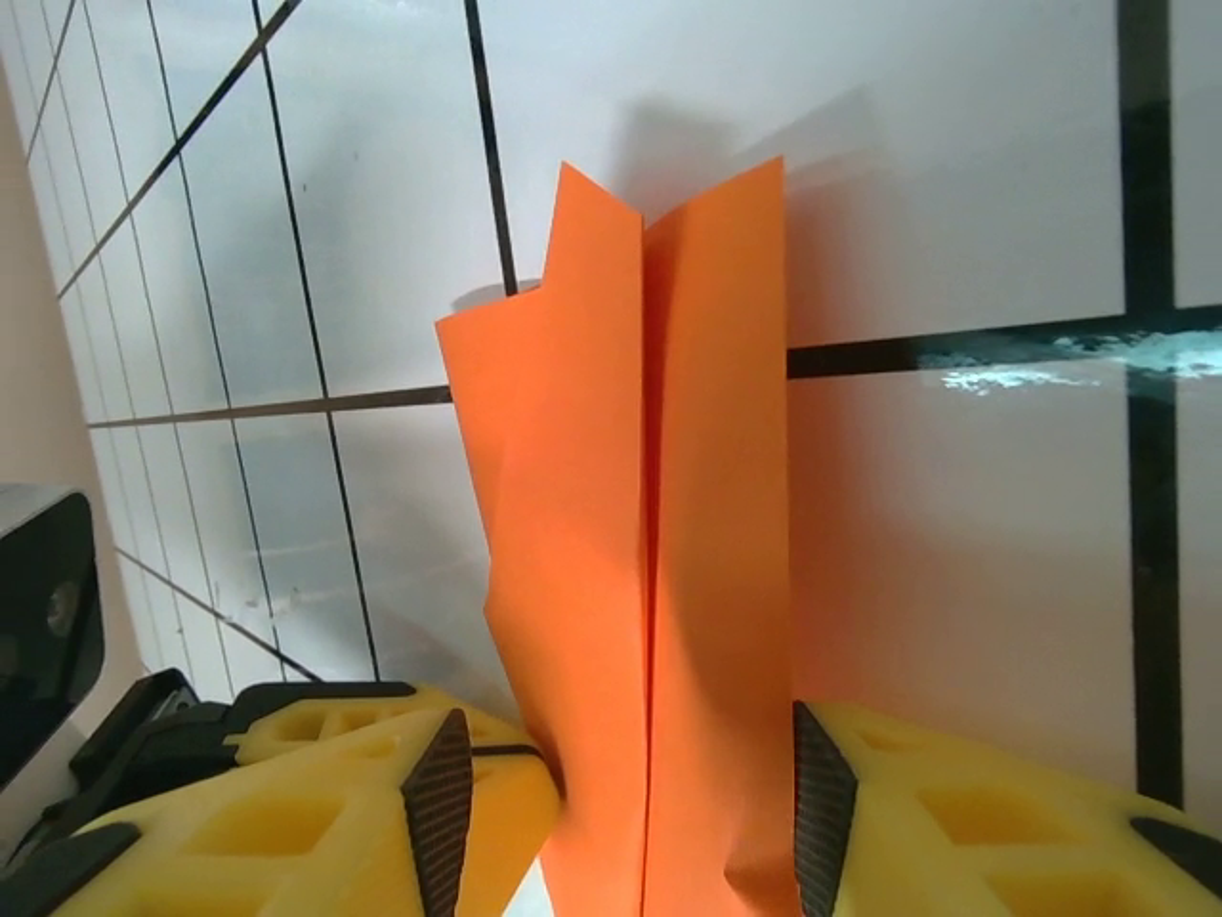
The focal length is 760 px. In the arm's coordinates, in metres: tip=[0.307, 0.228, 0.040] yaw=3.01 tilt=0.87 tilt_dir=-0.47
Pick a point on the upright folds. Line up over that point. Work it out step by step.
Upright folds: at (631, 535)
Spot straight below the gripper: (731, 689)
Offset right in the image ≈ -0.022 m
Offset up in the image ≈ 0.017 m
Image right, in the arm's axes = (cos(yaw), sin(yaw)) = (cos(3.01), sin(3.01)) = (-0.991, 0.131)
Image up, in the arm's axes = (-sin(yaw), cos(yaw)) = (-0.131, -0.991)
Move = offset right · image right + offset up · image up = -0.022 · (-0.991, 0.131) + 0.017 · (-0.131, -0.991) = (0.020, -0.020) m
New position = tip + move = (0.307, 0.228) + (0.020, -0.020) = (0.327, 0.208) m
Length of the move = √(0.020² + (-0.020)²) = 0.028 m
Lined up before the move (within 0.02 m)? 0.028 ≥ 0.02, so no
